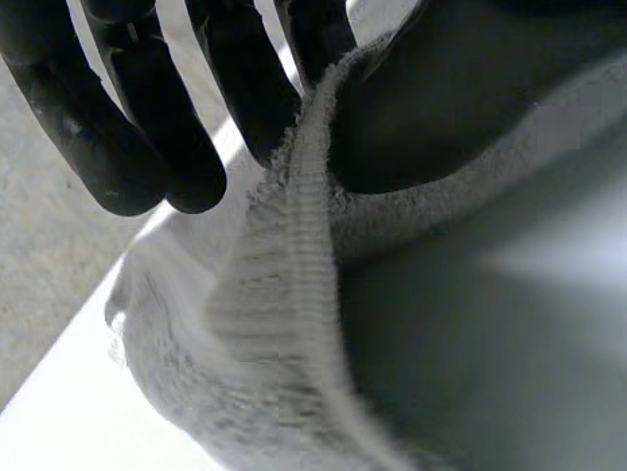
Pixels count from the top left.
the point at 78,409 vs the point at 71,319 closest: the point at 78,409
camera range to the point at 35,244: 58.2 centimetres
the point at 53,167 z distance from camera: 58.2 centimetres
